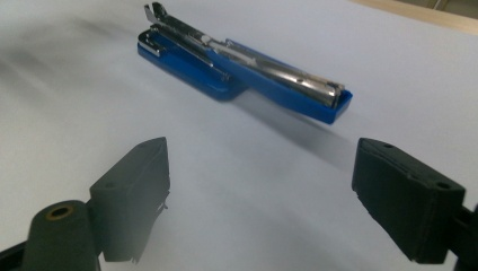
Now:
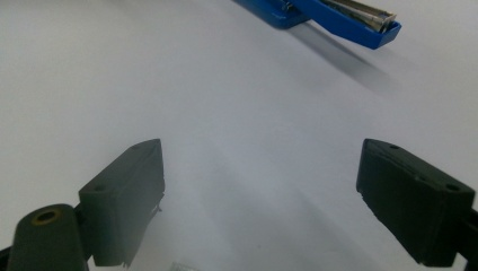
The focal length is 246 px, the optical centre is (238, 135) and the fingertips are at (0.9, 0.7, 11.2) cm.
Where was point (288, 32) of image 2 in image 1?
[233, 104]
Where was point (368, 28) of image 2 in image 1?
[318, 103]
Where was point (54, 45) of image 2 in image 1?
out of view
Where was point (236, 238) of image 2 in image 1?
out of view
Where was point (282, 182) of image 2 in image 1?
out of view
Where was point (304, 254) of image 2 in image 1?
out of view
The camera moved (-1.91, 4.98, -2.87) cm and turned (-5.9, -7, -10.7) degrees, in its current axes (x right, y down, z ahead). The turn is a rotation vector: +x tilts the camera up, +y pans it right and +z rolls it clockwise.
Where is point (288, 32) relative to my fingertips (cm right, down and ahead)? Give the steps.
Match in image 1: (233, 104)
Lens distortion: small
With the camera's turn undone = (233, 104) rotated by (5.9, 7, 10.7) degrees = (272, 80)
Shift in y = 80 - 32 = 48 px
Pixels from centre = 80 - 135 = -55 px
Depth = (focal length * move down - pixels from centre * move ahead) / shift = (246 * 4.98 - (-55) * (-2.87)) / 48 = (1225.08 - 157.85) / 48 = 1067.23 / 48 = 22.2 cm
Right of the camera = (x - centre x) * depth / focal length = (288 - 238) * 22.2 / 246 = 4.5 cm
Down from the camera = (y - centre y) * depth / focal length = (32 - 135) * 22.2 / 246 = -9.3 cm
Offset = (right, down, depth) - fingertips = (4.5, -9.3, 22.2) - (0.9, 0.7, 11.2) = (3.6, -10.0, 11.0) cm
Would the fingertips close on that exact spot? no
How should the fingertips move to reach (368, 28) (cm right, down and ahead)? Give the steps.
Match in image 1: (318, 103)
Lens distortion: small
With the camera's turn undone = (318, 103) rotated by (5.9, 7, 10.7) degrees = (362, 94)
Shift in y = 94 - 28 = 66 px
Pixels from centre = 94 - 135 = -41 px
Depth = (focal length * move down - pixels from centre * move ahead) / shift = (246 * 4.98 - (-41) * (-2.87)) / 66 = (1225.08 - 117.67) / 66 = 1107.41 / 66 = 16.8 cm
Right of the camera = (x - centre x) * depth / focal length = (368 - 238) * 16.8 / 246 = 8.9 cm
Down from the camera = (y - centre y) * depth / focal length = (28 - 135) * 16.8 / 246 = -7.3 cm
Offset = (right, down, depth) - fingertips = (8.9, -7.3, 16.8) - (0.9, 0.7, 11.2) = (8.0, -8.0, 5.6) cm
Would the fingertips close on that exact spot? no
